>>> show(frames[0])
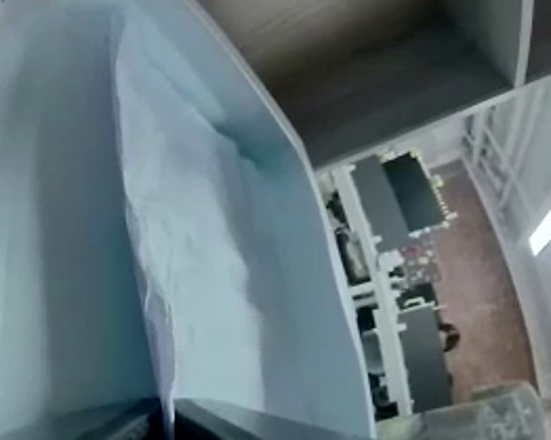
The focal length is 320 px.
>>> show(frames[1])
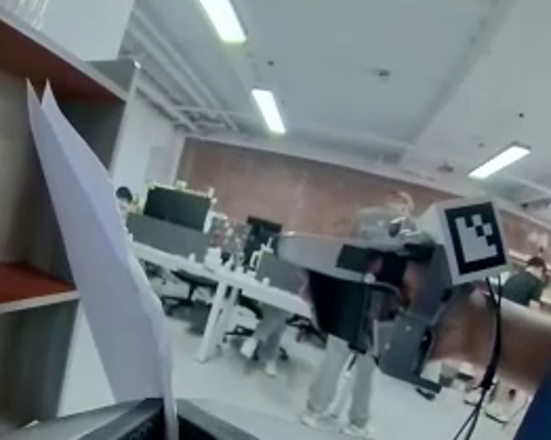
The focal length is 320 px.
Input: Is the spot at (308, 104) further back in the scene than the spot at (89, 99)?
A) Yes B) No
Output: A
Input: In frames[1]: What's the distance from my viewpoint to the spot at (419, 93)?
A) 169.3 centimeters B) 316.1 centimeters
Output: B
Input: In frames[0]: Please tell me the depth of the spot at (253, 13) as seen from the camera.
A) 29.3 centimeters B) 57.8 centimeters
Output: A
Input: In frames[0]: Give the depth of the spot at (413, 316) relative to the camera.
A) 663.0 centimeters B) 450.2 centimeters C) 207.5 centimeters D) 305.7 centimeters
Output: C
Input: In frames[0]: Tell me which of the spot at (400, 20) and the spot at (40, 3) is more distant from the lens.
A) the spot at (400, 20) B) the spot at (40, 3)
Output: A
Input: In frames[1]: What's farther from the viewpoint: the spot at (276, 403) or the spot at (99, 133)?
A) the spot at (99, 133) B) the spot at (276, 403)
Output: B
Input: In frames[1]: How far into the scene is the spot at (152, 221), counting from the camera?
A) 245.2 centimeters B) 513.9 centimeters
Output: A
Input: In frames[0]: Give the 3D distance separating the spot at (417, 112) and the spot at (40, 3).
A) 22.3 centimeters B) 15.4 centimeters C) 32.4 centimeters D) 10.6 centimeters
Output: C
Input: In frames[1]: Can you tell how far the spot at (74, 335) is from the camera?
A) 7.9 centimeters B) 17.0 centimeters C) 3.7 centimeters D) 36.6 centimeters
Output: D
